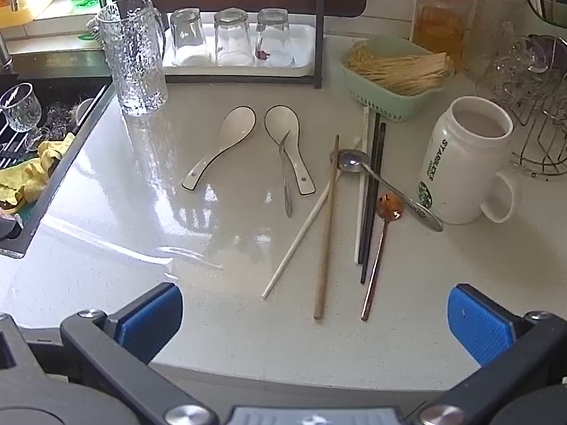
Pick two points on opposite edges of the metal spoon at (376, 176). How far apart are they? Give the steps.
Actual span ≈ 14.3 cm
Endpoints: (339, 152), (435, 215)
Span in the image = √((435 - 339)² + (215 - 152)²) = 115 px
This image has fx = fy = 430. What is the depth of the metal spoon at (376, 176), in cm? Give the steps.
Depth = focal length × actual span / span in the image = 430 × 14.3 / 115 = 53.5 cm
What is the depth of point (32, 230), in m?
0.446
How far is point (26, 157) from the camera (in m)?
0.629
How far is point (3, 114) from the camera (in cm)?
62.8
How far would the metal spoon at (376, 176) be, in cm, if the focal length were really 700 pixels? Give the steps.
Depth = focal length × actual span / span in the image = 700 × 14.3 / 115 = 87.0 cm
